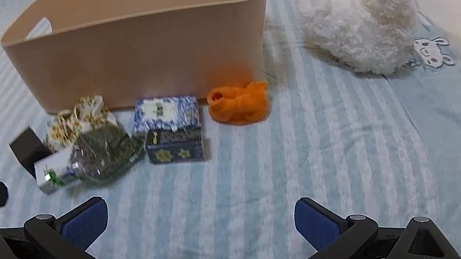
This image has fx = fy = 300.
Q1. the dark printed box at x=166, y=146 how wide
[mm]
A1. Roughly 27 mm

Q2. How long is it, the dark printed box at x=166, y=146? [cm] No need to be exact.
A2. Roughly 5 cm

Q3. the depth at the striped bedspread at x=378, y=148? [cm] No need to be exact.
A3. Roughly 26 cm

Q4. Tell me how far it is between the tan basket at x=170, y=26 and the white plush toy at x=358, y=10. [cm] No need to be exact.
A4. Roughly 23 cm

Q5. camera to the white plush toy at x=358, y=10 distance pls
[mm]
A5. Roughly 294 mm

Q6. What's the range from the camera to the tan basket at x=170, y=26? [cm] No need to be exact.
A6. Roughly 24 cm

